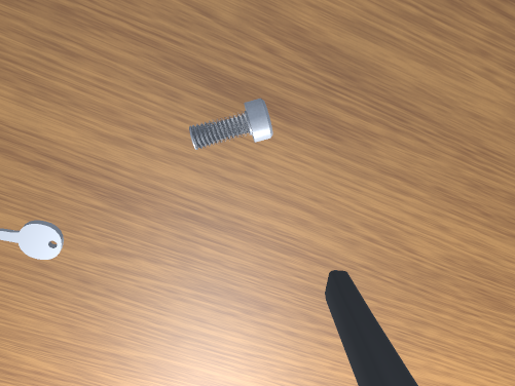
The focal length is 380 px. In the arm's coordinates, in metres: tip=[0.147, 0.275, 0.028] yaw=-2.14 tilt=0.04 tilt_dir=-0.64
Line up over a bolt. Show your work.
Bolt: pixel (234, 126)
Going straight down, the gripper lands at: (173, 188)
Error right in the picture ≈ 0.024 m
Error up in the picture ≈ 0.032 m
Picture right, in the arm's axes = (cos(yaw), sin(yaw)) = (cos(-2.14), sin(-2.14)) = (-0.539, -0.842)
Picture up, in the arm's axes = (-sin(yaw), cos(yaw)) = (0.842, -0.539)
Move = error right × picture right + error up × picture up = 0.024 × (-0.539, -0.842) + 0.032 × (0.842, -0.539) = (0.014, -0.037) m
Goal = tip + move = (0.147, 0.275) + (0.014, -0.037) = (0.161, 0.238) m
Length of the move = √(0.014² + (-0.037)²) = 0.040 m
Lined up to begin with (within 0.02 m)? 0.040 ≥ 0.02, so no
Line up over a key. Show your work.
Key: pixel (29, 238)
Going straight down, the gripper lands at: (173, 188)
Error right in the picture ≈ -0.064 m
Error up in the picture ≈ -0.026 m
Picture right, in the arm's axes = (cos(yaw), sin(yaw)) = (cos(-2.14), sin(-2.14)) = (-0.539, -0.842)
Picture up, in the arm's axes = (-sin(yaw), cos(yaw)) = (0.842, -0.539)
Move = error right × picture right + error up × picture up = -0.064 × (-0.539, -0.842) + (-0.026) × (0.842, -0.539) = (0.013, 0.068) m
Goal = tip + move = (0.147, 0.275) + (0.013, 0.068) = (0.160, 0.343) m
Length of the move = √(0.013² + 0.068²) = 0.069 m
Lined up to begin with (within 0.02 m)? 0.069 ≥ 0.02, so no
